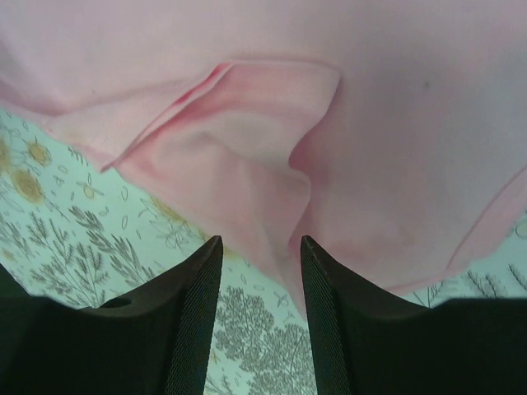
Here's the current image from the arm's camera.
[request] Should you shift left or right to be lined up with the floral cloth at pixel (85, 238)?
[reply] Easy: left.
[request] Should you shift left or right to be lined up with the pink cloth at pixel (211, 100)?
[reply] Easy: left.
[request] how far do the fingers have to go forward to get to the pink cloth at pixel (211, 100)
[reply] The pink cloth at pixel (211, 100) is 7.2 cm ahead.
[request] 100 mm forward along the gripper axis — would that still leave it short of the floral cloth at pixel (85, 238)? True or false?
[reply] False
